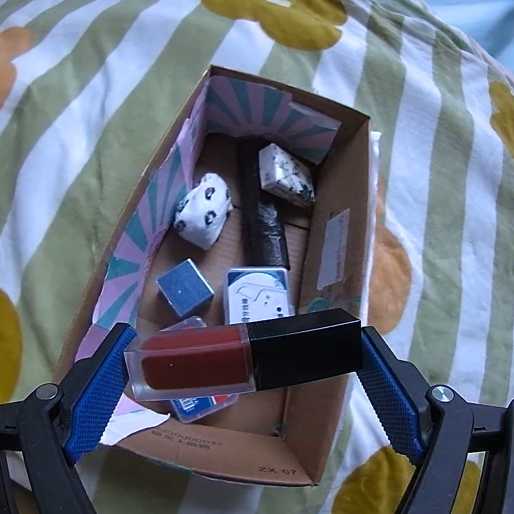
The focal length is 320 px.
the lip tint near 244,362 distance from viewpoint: 0.10 m.
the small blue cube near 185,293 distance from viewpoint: 0.25 m.
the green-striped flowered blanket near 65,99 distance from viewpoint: 0.32 m.
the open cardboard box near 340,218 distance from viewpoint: 0.27 m.
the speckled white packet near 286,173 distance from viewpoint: 0.30 m.
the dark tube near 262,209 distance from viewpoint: 0.31 m.
